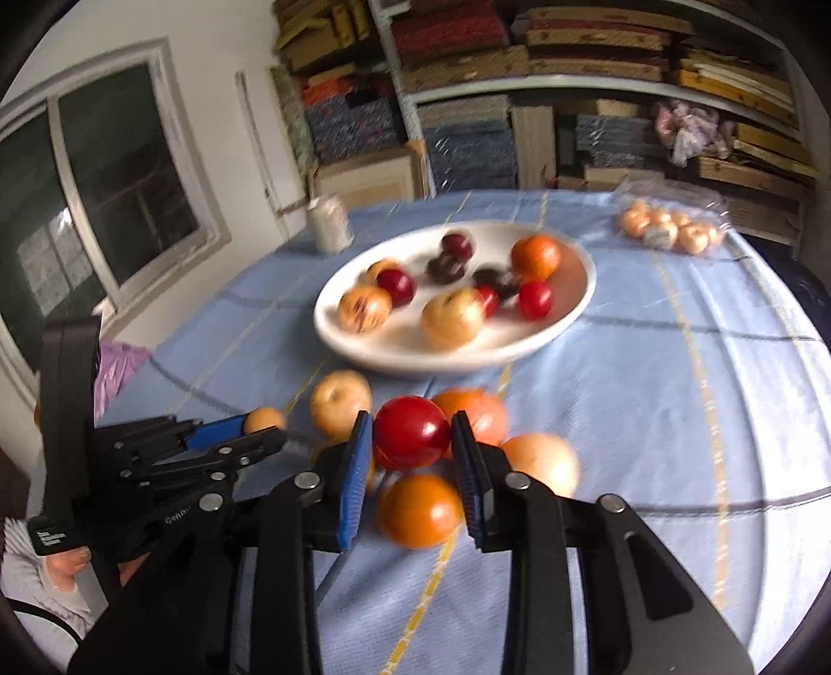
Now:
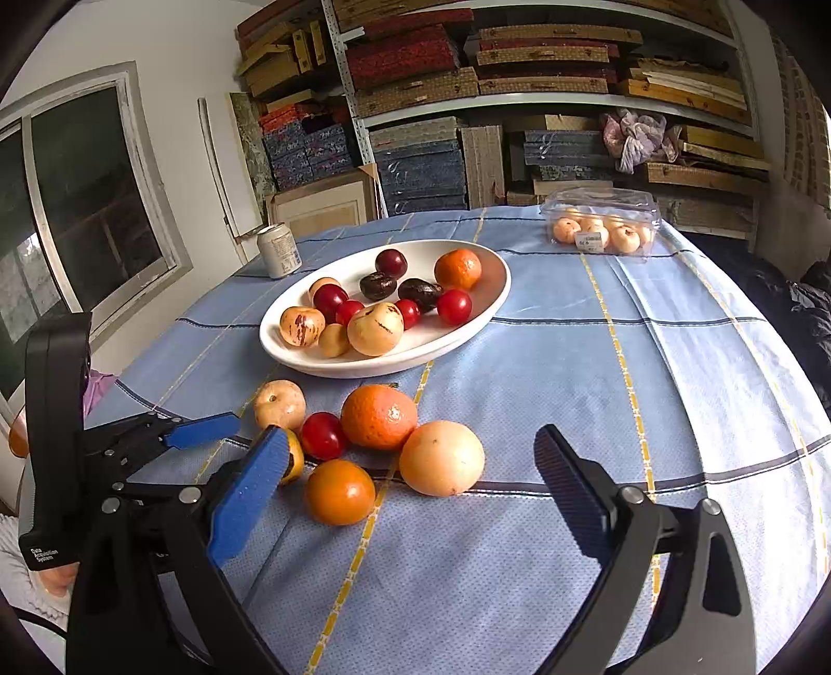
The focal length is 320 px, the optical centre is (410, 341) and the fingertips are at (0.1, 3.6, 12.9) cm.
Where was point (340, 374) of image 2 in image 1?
[409, 369]
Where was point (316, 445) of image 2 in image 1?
[390, 449]
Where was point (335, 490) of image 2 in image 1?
[416, 505]
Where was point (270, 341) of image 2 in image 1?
[326, 326]
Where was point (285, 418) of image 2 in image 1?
[349, 417]
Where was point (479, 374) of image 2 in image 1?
[563, 377]
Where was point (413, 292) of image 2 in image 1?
[490, 281]
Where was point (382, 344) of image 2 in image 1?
[459, 338]
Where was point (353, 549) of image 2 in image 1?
[428, 572]
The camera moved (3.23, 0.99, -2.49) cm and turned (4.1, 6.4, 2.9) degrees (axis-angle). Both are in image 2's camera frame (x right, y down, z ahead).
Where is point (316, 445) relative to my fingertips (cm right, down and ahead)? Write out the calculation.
Match in image 1: (390, 449)
Lens distortion: too large to triangulate
Estimated depth ≈ 18.7 cm
Right of the camera ≈ -5.9 cm
Down from the camera ≈ 6.5 cm
Offset = (right, down, depth) − fingertips = (-5.9, 6.5, 18.7) − (0.1, 3.6, 12.9) = (-6.0, 2.9, 5.8) cm
Would the fingertips close on that exact spot? no
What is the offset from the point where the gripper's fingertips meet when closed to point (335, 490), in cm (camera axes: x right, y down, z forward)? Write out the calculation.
Match in image 1: (416, 505)
Lens distortion: too large to triangulate
Estimated depth ≈ 14.7 cm
Right of the camera ≈ -3.8 cm
Down from the camera ≈ 7.6 cm
Offset = (right, down, depth) − fingertips = (-3.8, 7.6, 14.7) − (0.1, 3.6, 12.9) = (-3.9, 4.0, 1.8) cm
Would the fingertips close on that exact spot? no
